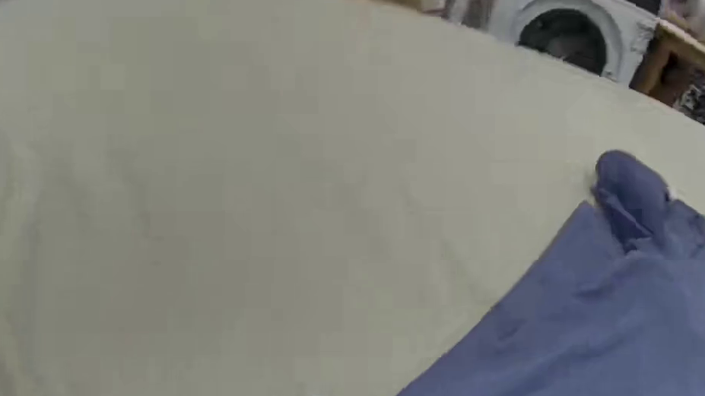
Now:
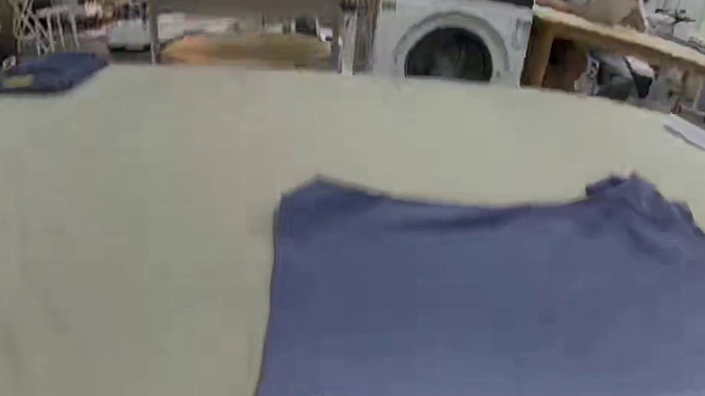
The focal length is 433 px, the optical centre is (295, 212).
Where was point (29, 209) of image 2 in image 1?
[121, 87]
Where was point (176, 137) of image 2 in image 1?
[294, 47]
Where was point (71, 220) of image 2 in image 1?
[170, 108]
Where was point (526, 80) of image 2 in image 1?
[635, 86]
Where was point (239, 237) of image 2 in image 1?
[365, 167]
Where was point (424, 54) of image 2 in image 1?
[538, 33]
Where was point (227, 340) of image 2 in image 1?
[347, 281]
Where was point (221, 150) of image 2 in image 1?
[344, 70]
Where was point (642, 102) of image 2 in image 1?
out of view
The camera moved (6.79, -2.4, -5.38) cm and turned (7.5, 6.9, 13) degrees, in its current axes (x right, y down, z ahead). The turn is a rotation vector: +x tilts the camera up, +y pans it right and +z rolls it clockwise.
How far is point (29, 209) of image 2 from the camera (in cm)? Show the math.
Match in image 1: (121, 87)
Lens distortion: too large to triangulate
Estimated depth ≈ 46.0 cm
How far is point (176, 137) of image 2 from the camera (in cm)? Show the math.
Match in image 1: (294, 47)
Lens distortion: too large to triangulate
Estimated depth ≈ 63.9 cm
